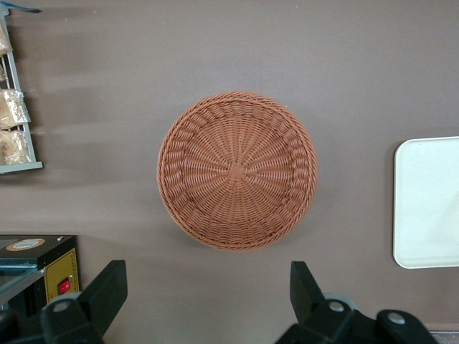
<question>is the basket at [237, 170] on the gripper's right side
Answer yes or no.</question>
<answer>Yes.</answer>
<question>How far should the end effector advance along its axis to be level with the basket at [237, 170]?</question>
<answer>0.387 meters.</answer>
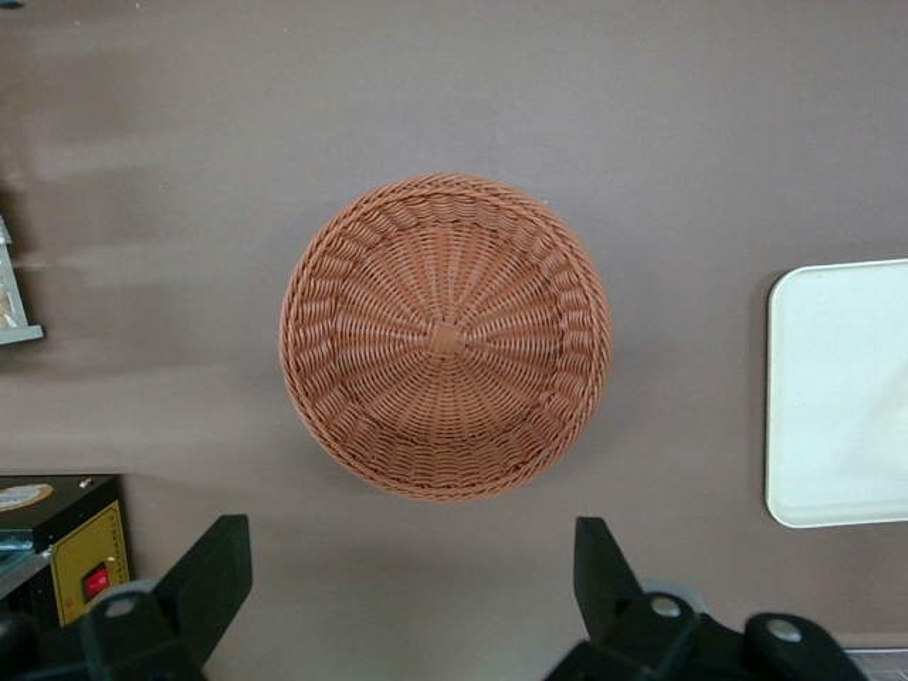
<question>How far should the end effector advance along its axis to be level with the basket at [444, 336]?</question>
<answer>0.367 meters.</answer>
